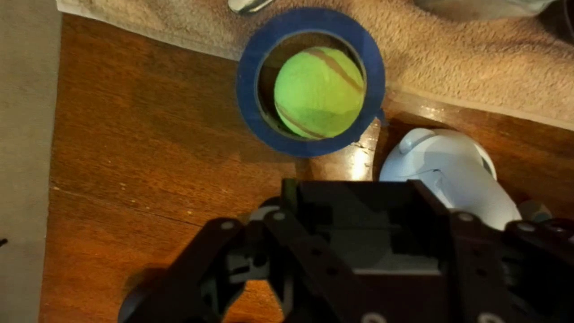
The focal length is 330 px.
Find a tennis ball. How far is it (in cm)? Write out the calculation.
Pixel: (319, 83)
Opposite edges: (309, 138), (329, 48)
Apparent span = √((329 − 309)² + (138 − 48)²) = 92 px
Physical span ≈ 6.1 cm
Depth = focal length × physical span / apparent span = 330 × 6.1 / 92 = 21.9 cm
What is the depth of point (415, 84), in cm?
26.0
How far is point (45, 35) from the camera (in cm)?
93.3
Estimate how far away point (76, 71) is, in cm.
25.3
